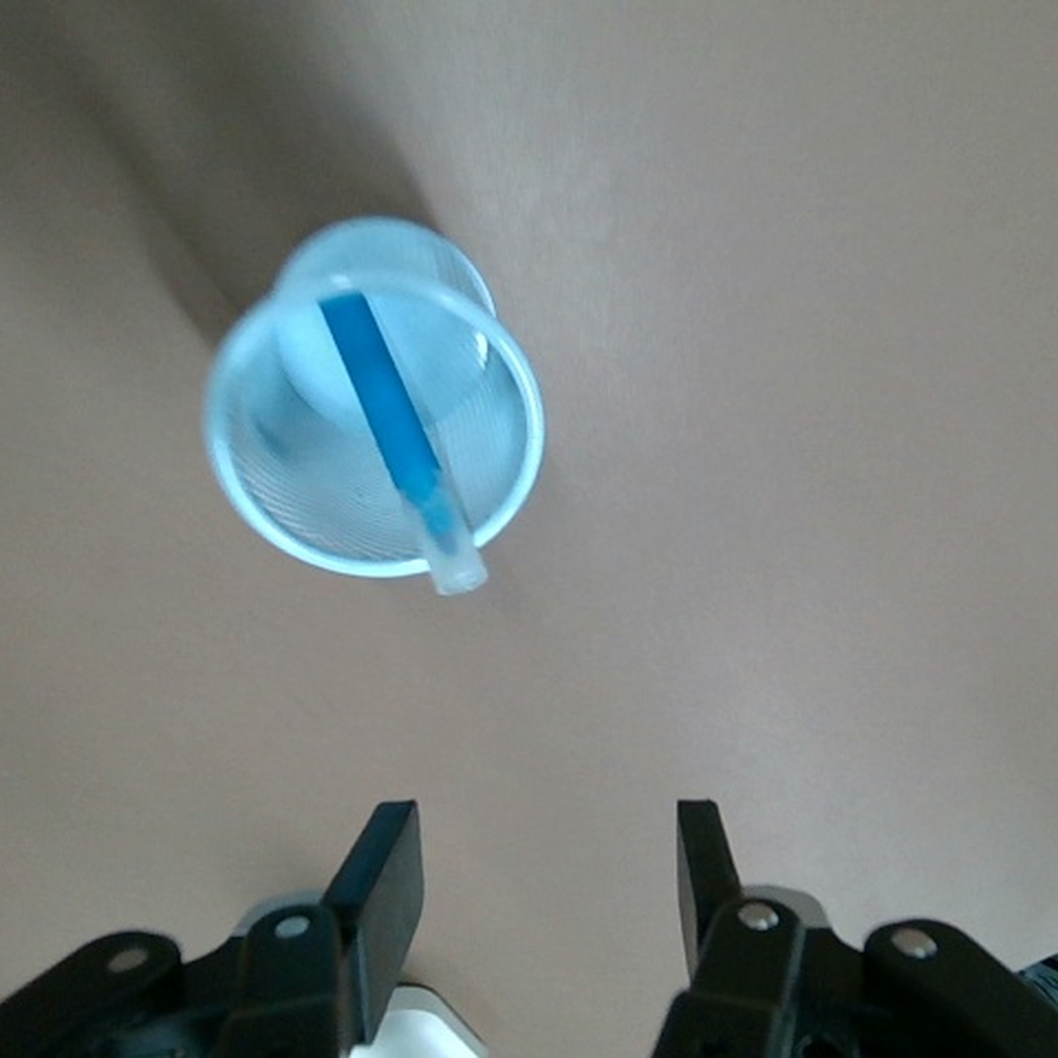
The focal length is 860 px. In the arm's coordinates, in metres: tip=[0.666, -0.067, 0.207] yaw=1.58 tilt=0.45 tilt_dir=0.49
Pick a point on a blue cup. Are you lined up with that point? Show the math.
Blue cup: pixel (270, 452)
Going straight down, the gripper lands at: (488, 589)
Gap right in the picture ≈ -0.058 m
Gap up in the picture ≈ 0.030 m
Picture right, in the arm's axes = (cos(yaw), sin(yaw)) = (cos(1.58), sin(1.58)) = (-0.009, 1.000)
Picture up, in the arm's axes = (-sin(yaw), cos(yaw)) = (-1.000, -0.009)
Move = gap right × picture right + gap up × picture up = -0.058 × (-0.009, 1.000) + 0.030 × (-1.000, -0.009) = (-0.029, -0.058) m
Goal = tip + move = (0.666, -0.067) + (-0.029, -0.058) = (0.637, -0.125) m
Length of the move = √((-0.029)² + (-0.058)²) = 0.065 m
Lined up (within 0.02 m)? 0.065 ≥ 0.02, so no
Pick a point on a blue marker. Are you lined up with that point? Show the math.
Blue marker: pixel (389, 426)
Going straight down, the gripper lands at: (488, 589)
Gap right in the picture ≈ -0.022 m
Gap up in the picture ≈ 0.038 m
Picture right, in the arm's axes = (cos(yaw), sin(yaw)) = (cos(1.58), sin(1.58)) = (-0.009, 1.000)
Picture up, in the arm's axes = (-sin(yaw), cos(yaw)) = (-1.000, -0.009)
Move = gap right × picture right + gap up × picture up = -0.022 × (-0.009, 1.000) + 0.038 × (-1.000, -0.009) = (-0.038, -0.022) m
Goal = tip + move = (0.666, -0.067) + (-0.038, -0.022) = (0.628, -0.089) m
Length of the move = √((-0.038)² + (-0.022)²) = 0.044 m
Lined up (within 0.02 m)? 0.044 ≥ 0.02, so no
